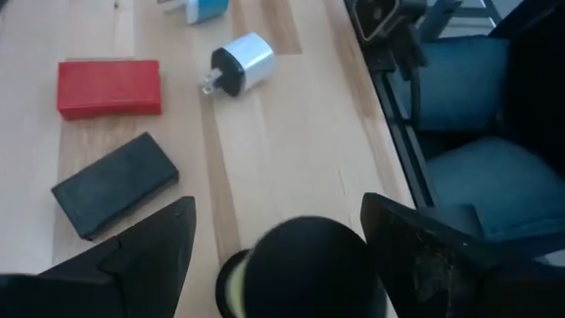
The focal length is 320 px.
Turn the picture a quarter turn clockwise: would the white charger at column 243, row 62 be above or below the black flat block at column 115, row 183? Format: JSON
Answer:
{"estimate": "below"}
False or true: from the camera, it is false that the black flat block at column 115, row 183 is right of the white charger at column 243, row 62? Format: JSON
Answer:
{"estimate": "true"}
If I poke the red flat block at column 108, row 85 on its left side, will it slide toward the centre of the photo? Format: JSON
Answer:
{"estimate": "yes"}
Which way, right or left, should you tell someone standing behind the camera and facing the same way to turn so the red flat block at column 108, row 85 is straight ahead? Format: JSON
Answer:
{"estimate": "left"}
